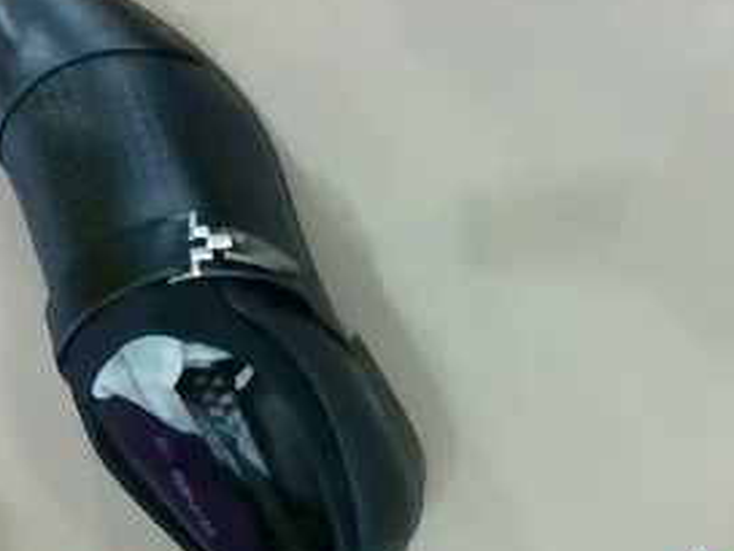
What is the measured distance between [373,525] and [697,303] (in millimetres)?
141

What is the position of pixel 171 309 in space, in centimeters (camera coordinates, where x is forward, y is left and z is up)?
(28.8, 5.8, -1.0)

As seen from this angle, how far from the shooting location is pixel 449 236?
35.8 centimetres

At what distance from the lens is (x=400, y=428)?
1.142ft

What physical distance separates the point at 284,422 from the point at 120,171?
0.10 m

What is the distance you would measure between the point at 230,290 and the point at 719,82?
0.18 m

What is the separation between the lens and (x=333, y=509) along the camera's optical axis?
1.008 ft

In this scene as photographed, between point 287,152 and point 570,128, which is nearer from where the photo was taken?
point 570,128

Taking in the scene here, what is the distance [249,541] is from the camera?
0.31m

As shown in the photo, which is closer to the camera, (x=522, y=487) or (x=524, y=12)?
(x=524, y=12)

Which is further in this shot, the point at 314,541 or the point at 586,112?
the point at 586,112

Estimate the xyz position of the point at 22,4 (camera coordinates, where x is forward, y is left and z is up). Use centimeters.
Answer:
(33.9, 12.7, 10.0)

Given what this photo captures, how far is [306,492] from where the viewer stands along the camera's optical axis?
30.9cm

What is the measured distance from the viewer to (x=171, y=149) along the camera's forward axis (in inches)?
12.51

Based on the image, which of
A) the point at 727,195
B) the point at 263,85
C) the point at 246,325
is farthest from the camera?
the point at 263,85

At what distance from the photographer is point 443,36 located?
13.60 inches

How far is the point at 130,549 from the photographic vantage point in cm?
41.0

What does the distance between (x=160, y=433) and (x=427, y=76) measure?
0.16 metres

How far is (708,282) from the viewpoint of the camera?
1.118ft

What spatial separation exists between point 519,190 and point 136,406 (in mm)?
154

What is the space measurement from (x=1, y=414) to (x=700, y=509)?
297 millimetres

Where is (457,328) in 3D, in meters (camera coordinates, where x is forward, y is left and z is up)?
(0.363, -0.033, -0.019)

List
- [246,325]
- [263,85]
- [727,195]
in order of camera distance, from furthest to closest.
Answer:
[263,85], [727,195], [246,325]
